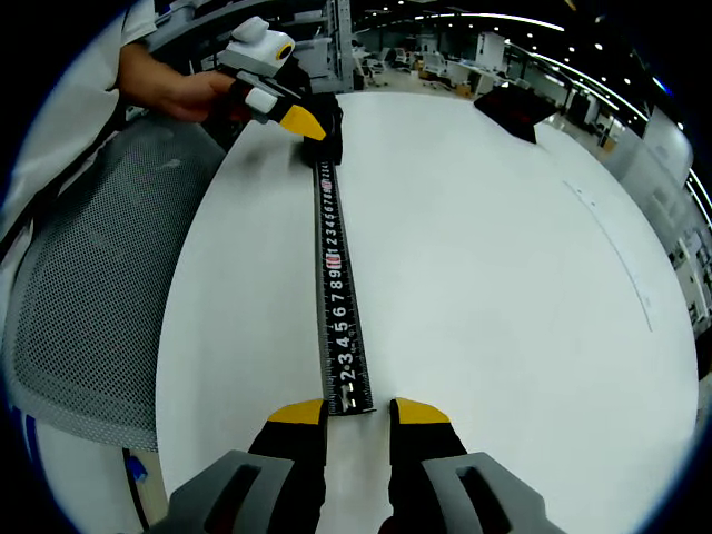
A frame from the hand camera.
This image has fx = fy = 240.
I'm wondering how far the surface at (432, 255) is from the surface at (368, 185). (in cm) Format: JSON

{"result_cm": 11.0}

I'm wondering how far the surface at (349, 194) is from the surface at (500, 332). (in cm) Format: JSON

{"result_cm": 18.7}

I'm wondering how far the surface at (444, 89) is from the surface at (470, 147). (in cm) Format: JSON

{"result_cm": 400.6}

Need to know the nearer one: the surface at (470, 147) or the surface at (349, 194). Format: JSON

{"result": "surface at (349, 194)"}

